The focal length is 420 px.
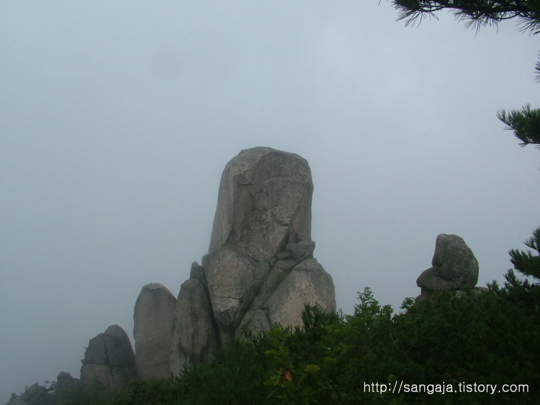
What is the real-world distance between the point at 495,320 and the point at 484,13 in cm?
438

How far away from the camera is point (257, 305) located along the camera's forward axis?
13.2 m

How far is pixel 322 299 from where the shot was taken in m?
12.7

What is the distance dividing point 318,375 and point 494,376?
64.7 inches

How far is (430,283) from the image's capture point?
11072 mm

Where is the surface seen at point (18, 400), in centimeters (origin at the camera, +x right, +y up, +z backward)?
(-1132, -894, -1898)

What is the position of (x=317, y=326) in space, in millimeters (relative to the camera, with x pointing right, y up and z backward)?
(535, -1390, -4748)

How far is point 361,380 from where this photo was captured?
4.35m

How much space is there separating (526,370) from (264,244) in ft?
35.4

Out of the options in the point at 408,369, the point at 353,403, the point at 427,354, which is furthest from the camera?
the point at 427,354

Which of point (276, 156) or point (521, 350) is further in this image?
point (276, 156)

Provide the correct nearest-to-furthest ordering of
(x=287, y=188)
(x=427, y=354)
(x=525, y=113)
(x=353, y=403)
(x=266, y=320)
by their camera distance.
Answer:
(x=353, y=403) → (x=427, y=354) → (x=525, y=113) → (x=266, y=320) → (x=287, y=188)

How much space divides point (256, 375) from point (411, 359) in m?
2.32

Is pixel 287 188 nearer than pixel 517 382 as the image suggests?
No

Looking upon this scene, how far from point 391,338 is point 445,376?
4.78 ft

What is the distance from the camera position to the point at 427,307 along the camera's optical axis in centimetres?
845

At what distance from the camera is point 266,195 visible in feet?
47.7

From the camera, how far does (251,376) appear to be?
382 centimetres

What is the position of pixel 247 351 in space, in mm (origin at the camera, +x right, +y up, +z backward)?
(-233, -1545, -4368)

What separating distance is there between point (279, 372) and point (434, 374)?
7.43ft

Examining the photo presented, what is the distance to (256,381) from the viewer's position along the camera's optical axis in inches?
149

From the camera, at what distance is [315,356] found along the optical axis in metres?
4.19

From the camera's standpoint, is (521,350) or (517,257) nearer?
(521,350)
